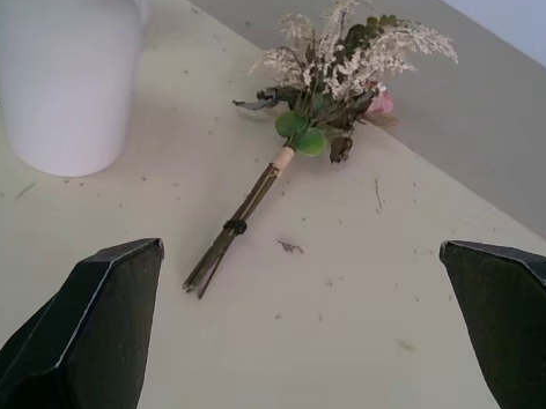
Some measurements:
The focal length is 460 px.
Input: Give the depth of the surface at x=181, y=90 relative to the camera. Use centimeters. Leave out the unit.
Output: 40.5
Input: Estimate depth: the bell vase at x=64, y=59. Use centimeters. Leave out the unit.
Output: 23.1
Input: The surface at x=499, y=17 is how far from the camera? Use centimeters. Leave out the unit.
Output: 69.4
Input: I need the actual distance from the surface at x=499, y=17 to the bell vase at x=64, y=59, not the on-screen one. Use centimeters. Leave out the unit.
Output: 67.9
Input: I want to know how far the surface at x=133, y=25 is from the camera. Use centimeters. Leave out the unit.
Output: 24.9
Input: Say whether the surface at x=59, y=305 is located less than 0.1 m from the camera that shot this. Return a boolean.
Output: true
